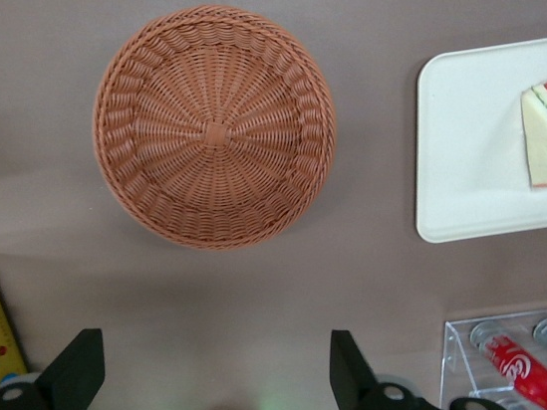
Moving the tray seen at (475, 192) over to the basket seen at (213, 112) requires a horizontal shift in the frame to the left.
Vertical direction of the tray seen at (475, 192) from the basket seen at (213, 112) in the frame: down
